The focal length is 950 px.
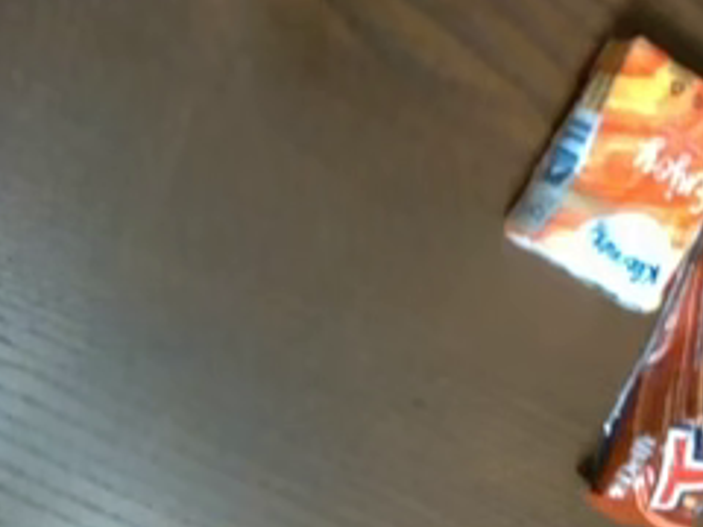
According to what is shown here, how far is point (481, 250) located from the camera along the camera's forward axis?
0.32 meters

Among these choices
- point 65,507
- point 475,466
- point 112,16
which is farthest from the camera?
point 475,466

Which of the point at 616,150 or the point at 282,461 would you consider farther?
the point at 282,461

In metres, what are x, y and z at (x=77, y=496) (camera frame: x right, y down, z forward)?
(-0.085, 0.074, 0.308)

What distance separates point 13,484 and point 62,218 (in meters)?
0.08

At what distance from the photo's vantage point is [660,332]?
328 millimetres

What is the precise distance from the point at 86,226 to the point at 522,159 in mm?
137

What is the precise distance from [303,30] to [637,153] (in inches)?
4.25

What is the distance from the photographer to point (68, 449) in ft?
1.00

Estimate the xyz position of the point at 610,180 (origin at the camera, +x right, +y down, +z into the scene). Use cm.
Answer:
(8.1, -2.6, 29.0)

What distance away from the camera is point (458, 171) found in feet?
1.02

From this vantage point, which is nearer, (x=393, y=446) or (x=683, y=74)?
(x=683, y=74)

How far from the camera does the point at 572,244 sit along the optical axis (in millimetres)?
290

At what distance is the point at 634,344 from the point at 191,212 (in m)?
0.16

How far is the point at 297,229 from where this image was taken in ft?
1.00

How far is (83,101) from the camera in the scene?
290 mm

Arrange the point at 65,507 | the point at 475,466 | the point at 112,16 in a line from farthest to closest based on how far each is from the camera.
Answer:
the point at 475,466 → the point at 65,507 → the point at 112,16

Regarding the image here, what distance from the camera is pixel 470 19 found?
303 millimetres

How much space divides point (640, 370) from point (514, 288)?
0.06m

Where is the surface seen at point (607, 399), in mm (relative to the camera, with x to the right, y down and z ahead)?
(93, 49, 333)

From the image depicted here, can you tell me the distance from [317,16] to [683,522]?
0.21 metres

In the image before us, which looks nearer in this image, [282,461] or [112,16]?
[112,16]

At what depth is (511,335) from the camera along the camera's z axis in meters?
0.32
